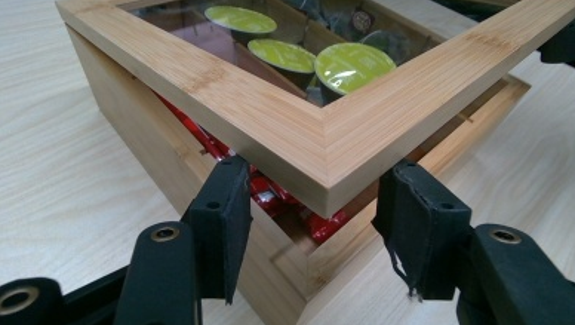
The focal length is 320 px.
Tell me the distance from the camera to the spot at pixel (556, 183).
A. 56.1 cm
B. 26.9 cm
B.
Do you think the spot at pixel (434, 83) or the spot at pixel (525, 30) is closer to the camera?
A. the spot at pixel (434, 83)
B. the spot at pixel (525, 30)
A.
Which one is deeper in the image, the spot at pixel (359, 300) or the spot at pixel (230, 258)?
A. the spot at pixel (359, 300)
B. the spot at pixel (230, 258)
A.
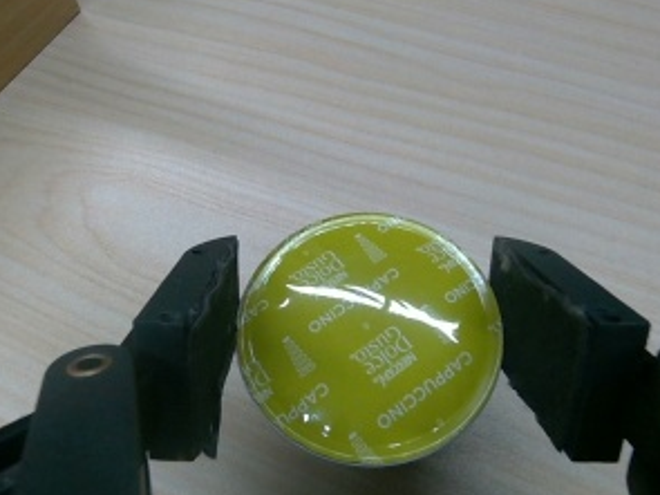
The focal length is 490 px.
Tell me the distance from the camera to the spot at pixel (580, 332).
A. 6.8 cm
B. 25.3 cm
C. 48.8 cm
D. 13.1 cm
A.
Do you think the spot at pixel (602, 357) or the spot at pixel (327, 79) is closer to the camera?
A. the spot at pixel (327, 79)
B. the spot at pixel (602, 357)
B.
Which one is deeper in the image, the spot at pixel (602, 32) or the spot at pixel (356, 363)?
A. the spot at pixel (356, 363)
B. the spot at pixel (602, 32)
B.
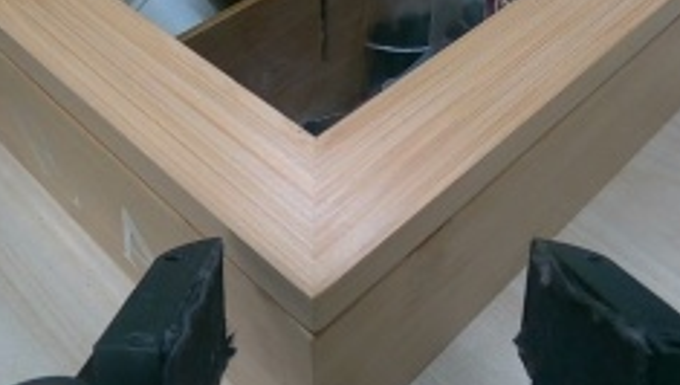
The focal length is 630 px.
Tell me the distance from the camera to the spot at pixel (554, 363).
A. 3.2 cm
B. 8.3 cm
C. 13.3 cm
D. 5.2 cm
B.
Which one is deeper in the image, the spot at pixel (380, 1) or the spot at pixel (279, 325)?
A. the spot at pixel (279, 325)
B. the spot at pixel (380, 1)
B.
